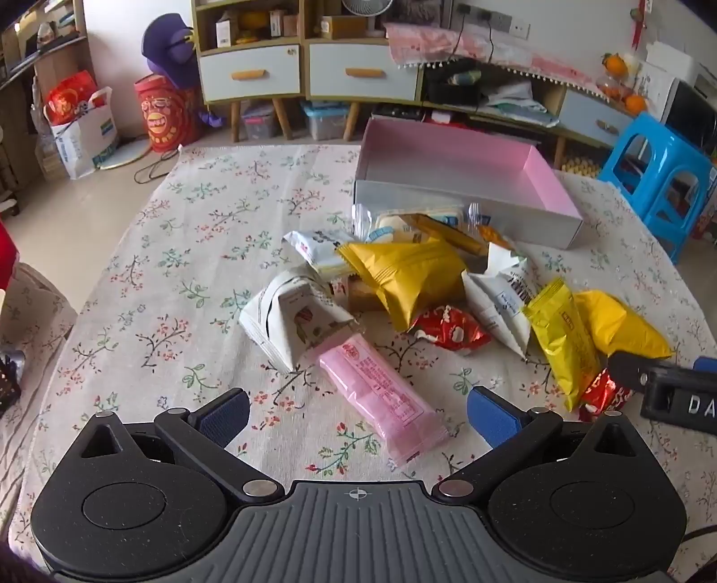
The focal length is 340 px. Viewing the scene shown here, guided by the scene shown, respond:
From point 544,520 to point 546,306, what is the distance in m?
0.209

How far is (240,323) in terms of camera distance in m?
0.243

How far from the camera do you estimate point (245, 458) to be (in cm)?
19.3

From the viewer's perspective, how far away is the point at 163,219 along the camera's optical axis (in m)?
0.346

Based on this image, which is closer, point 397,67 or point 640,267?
point 640,267

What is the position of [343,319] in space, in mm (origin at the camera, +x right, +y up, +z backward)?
(-11, -7, -229)

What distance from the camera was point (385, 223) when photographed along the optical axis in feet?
0.947

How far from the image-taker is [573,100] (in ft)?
2.844

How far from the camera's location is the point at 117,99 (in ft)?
3.485

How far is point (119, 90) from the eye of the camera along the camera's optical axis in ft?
3.383

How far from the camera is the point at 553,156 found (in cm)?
117.2

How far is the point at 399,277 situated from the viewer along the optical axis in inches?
8.65

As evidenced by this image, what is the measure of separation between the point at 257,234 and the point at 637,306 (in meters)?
0.434

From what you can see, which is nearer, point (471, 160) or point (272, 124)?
point (471, 160)

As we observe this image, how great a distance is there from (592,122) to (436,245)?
1277 millimetres

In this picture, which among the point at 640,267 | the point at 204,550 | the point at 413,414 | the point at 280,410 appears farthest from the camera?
the point at 640,267

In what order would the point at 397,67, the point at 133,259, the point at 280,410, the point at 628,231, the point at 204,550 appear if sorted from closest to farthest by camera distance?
the point at 204,550
the point at 280,410
the point at 133,259
the point at 628,231
the point at 397,67

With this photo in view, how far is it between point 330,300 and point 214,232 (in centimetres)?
19.3

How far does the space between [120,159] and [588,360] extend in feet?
5.643

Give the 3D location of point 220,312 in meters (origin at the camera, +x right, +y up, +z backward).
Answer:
(-0.118, -0.002, -0.267)

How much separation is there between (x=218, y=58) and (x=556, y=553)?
1.306 metres

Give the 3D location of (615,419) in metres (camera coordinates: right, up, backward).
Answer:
(0.075, -0.032, -0.073)

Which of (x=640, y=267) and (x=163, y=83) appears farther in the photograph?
(x=163, y=83)
